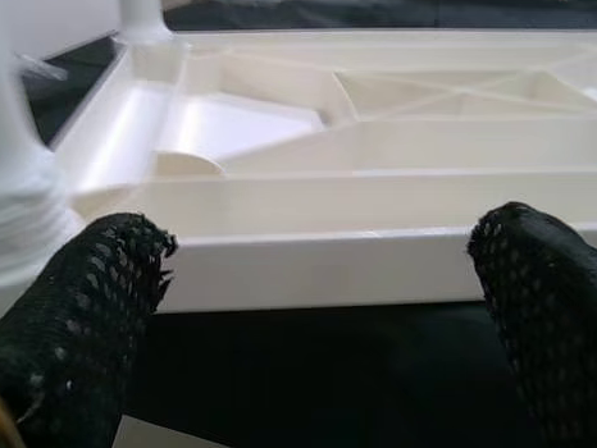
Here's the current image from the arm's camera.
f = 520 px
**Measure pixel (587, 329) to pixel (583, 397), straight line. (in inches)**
About 0.4 in

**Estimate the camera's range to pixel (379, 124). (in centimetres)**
About 26.6 cm

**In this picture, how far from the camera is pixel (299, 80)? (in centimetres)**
About 37.1 cm

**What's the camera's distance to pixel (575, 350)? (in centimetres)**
About 7.1 cm

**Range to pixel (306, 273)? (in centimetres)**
About 19.1 cm

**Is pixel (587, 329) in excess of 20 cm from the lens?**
No

